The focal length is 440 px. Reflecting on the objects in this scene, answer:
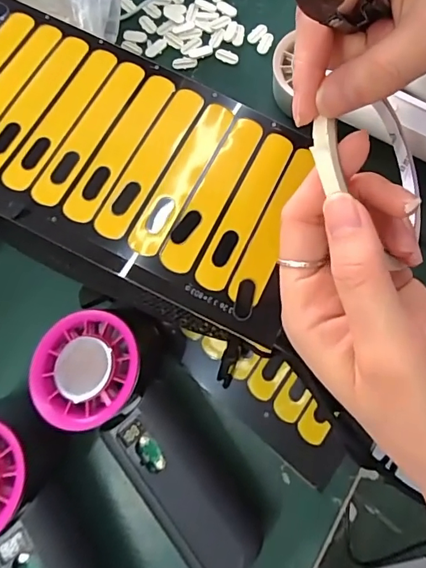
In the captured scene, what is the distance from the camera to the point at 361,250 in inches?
5.62

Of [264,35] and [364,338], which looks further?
[264,35]

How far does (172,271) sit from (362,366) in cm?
12.2

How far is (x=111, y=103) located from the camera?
0.253 meters

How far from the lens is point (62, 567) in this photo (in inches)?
12.31

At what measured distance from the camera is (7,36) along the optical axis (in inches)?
10.27

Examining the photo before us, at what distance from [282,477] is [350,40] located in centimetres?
26.0

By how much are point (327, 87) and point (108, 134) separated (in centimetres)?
14.9

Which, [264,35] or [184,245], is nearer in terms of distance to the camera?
[184,245]

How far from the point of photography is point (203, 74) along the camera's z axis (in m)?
0.335

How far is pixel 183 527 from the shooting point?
29.3 centimetres

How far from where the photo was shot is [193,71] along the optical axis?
337 millimetres

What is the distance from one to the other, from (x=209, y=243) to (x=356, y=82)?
0.127 meters

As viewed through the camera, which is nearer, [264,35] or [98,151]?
[98,151]

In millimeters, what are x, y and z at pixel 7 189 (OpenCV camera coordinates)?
(-107, -55, 256)

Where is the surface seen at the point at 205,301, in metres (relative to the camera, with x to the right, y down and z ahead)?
(-0.001, 0.004, 0.248)

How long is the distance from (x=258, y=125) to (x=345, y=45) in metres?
0.097

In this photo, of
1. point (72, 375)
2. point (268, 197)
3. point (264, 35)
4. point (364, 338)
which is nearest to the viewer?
point (364, 338)

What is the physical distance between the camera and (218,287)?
0.811ft

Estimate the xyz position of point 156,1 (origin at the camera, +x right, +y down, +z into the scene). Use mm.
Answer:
(-54, -241, 341)

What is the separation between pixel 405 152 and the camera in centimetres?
20.9

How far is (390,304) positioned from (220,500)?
18.8 centimetres

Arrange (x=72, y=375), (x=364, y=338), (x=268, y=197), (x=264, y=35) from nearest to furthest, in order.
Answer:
(x=364, y=338) → (x=268, y=197) → (x=72, y=375) → (x=264, y=35)
